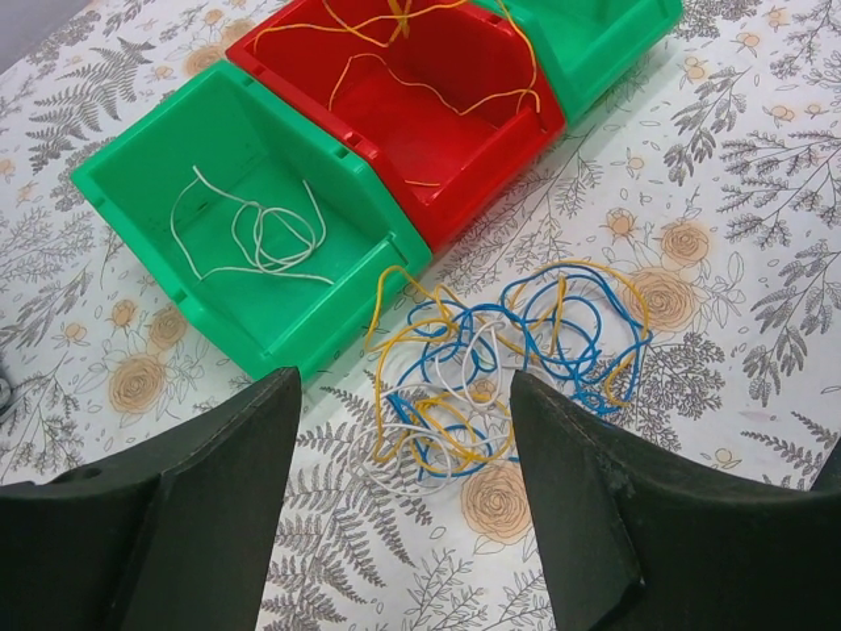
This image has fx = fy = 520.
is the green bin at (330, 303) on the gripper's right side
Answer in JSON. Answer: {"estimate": false}
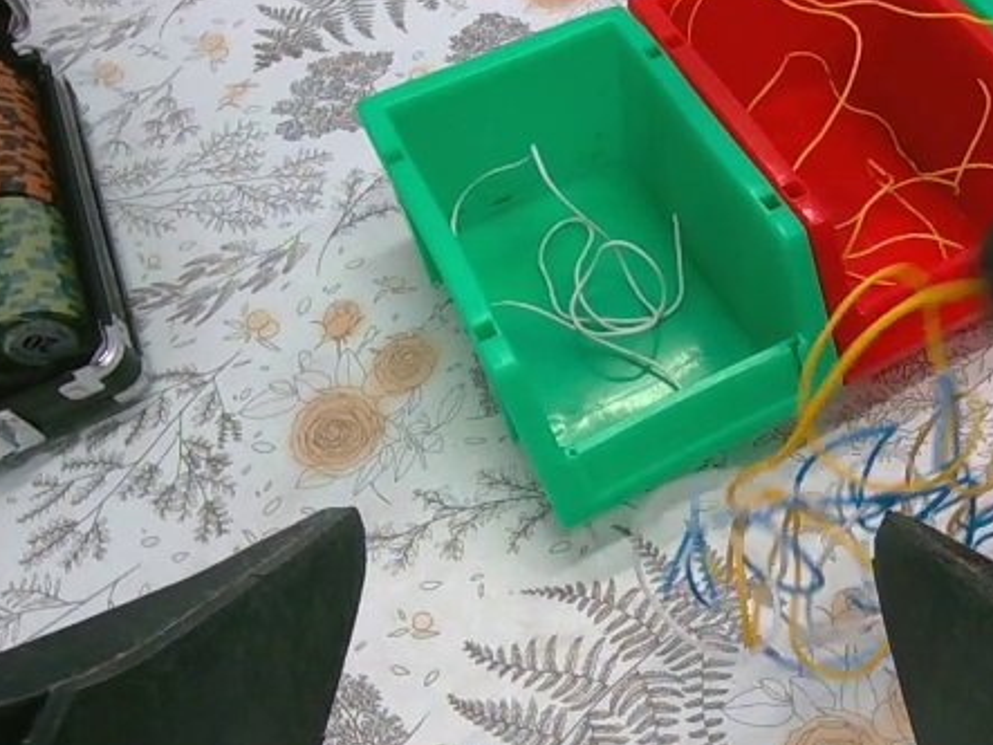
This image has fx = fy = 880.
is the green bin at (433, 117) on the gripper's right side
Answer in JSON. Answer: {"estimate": false}
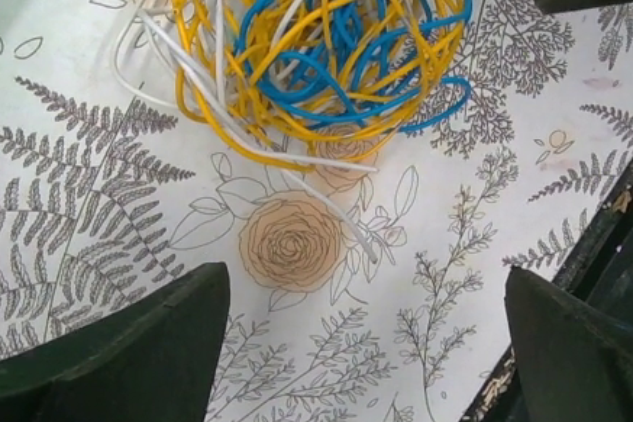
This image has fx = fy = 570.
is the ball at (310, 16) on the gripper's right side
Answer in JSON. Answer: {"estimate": false}
